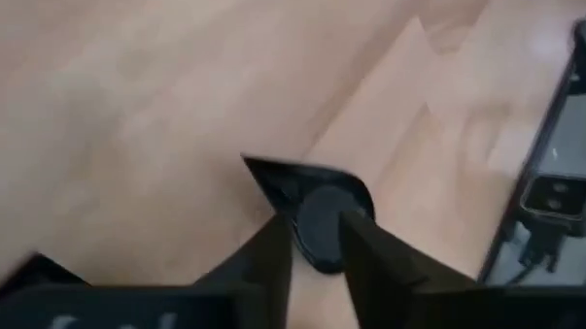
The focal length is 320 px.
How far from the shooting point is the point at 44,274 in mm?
102

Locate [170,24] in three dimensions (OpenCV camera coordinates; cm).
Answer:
(-4.9, -5.5, 12.5)

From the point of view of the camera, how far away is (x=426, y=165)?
218mm

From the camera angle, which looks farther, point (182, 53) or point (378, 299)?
point (182, 53)

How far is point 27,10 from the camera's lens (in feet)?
0.33

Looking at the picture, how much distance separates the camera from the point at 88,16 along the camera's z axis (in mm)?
109

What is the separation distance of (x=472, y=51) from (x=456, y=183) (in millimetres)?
105

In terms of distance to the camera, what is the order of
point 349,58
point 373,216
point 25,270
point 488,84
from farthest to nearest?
point 488,84 > point 349,58 > point 373,216 > point 25,270

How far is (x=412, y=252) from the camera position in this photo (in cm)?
7.3

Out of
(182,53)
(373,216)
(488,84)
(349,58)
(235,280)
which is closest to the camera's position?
(235,280)

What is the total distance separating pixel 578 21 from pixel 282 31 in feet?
1.39

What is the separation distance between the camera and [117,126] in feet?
0.38

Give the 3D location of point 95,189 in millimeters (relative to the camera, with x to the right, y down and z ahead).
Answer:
(-71, 9, 111)

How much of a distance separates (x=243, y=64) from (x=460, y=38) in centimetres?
18.4

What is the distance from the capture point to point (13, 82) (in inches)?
3.87

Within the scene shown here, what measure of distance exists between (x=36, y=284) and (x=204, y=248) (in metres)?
0.06

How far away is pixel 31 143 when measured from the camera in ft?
0.33

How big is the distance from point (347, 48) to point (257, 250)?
13.9 cm

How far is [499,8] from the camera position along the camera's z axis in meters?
0.27

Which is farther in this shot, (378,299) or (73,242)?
(73,242)

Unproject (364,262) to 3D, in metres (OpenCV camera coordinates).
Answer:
(0.018, 0.025, 0.080)

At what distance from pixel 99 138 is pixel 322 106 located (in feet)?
0.34

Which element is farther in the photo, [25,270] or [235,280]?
[25,270]
